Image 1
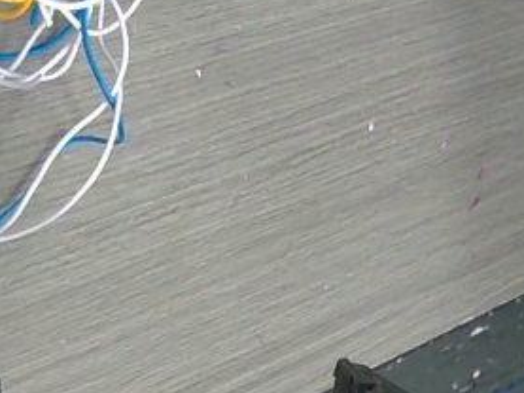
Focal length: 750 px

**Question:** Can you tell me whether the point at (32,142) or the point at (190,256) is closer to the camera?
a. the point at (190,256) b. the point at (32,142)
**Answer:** b. the point at (32,142)

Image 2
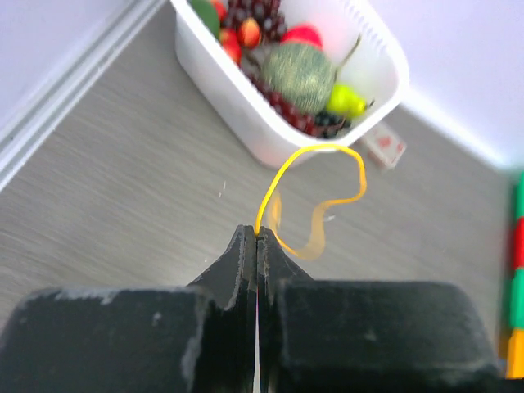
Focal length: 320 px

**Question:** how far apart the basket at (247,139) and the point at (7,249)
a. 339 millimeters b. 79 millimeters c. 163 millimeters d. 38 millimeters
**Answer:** a. 339 millimeters

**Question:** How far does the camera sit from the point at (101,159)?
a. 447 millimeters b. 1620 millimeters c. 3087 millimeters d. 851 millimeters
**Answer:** a. 447 millimeters

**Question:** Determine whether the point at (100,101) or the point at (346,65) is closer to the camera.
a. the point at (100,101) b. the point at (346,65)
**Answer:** a. the point at (100,101)

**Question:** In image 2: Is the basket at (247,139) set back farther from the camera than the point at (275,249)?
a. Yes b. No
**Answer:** a. Yes

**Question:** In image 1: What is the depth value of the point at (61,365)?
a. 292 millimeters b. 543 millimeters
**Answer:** a. 292 millimeters

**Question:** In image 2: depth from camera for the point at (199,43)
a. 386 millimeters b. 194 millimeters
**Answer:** a. 386 millimeters

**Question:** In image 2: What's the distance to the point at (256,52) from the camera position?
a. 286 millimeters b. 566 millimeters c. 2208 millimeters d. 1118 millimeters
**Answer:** b. 566 millimeters

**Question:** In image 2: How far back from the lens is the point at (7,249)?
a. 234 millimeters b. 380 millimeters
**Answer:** b. 380 millimeters

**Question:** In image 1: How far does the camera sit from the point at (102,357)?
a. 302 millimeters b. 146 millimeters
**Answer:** a. 302 millimeters

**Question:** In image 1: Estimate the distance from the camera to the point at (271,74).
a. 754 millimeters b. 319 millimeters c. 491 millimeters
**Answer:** b. 319 millimeters

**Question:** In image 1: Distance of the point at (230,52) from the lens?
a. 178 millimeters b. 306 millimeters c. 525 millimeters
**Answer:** b. 306 millimeters

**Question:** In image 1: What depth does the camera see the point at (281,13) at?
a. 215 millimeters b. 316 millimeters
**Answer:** b. 316 millimeters

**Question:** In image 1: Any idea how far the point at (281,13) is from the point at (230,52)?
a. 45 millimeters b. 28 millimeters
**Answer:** b. 28 millimeters

